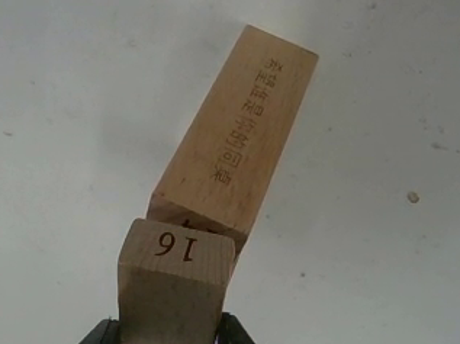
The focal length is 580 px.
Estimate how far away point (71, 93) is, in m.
0.224
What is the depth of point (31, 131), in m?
0.251
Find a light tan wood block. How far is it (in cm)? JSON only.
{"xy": [174, 270], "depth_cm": 12.7}
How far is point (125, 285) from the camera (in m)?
0.133
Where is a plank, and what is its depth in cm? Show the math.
Pixel: (212, 185)
Edge pixels: (195, 120), (280, 154)
Span in pixels = √((280 − 195)² + (154 − 120)²) = 92 px
True span ≈ 2.4 cm
Depth = focal length × true span ÷ span in pixels = 580 × 2.4 ÷ 92 = 15.1 cm
